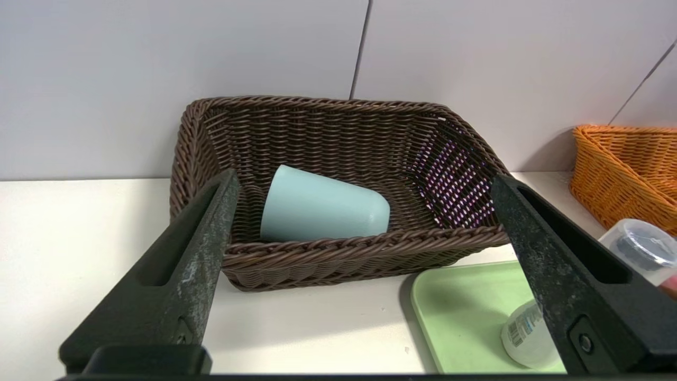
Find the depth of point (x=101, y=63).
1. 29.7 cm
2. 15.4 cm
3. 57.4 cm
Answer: 1
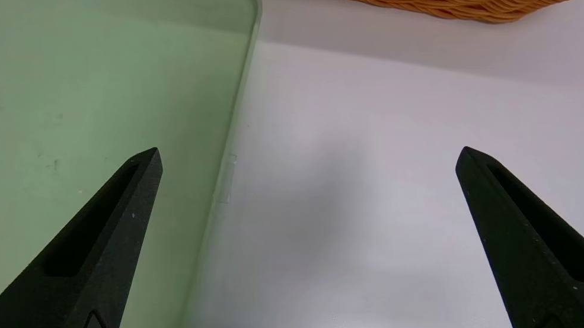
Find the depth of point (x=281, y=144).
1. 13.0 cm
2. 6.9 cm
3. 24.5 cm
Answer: 3
